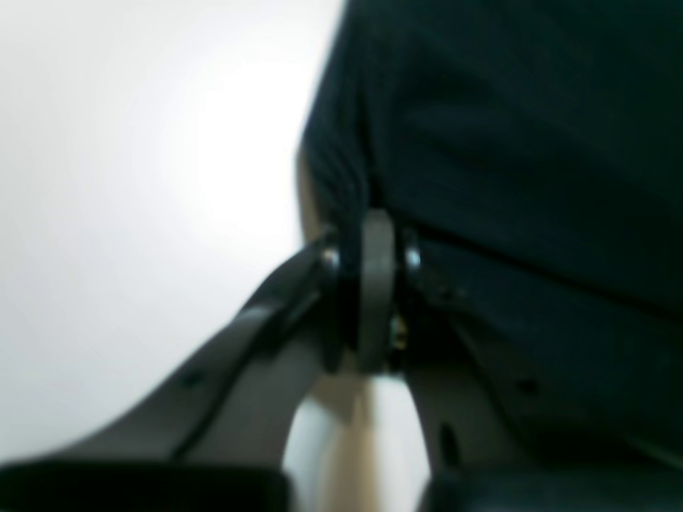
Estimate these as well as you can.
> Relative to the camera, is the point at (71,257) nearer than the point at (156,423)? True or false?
False
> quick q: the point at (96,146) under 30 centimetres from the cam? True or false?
True
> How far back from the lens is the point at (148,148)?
About 16.5 centimetres
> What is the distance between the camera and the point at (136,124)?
About 16.6 centimetres
